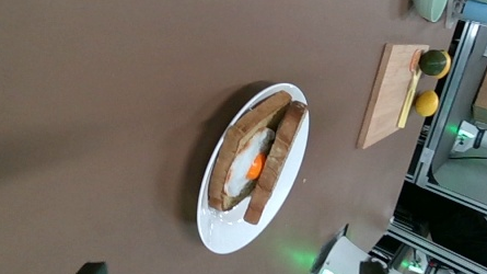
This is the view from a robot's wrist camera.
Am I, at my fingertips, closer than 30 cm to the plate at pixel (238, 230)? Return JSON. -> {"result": false}
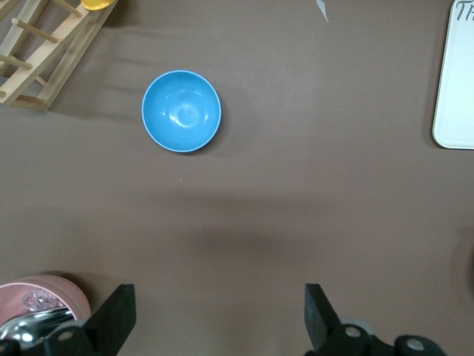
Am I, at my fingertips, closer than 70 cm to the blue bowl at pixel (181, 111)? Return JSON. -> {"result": true}
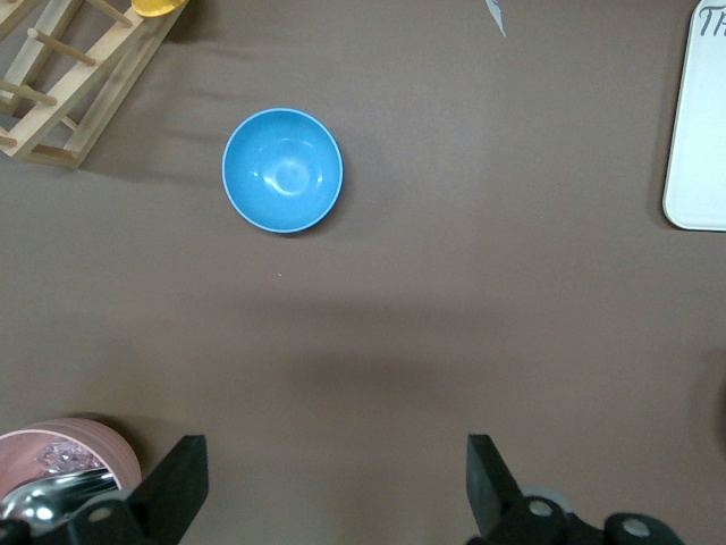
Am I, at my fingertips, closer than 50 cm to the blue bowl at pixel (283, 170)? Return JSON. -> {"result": true}
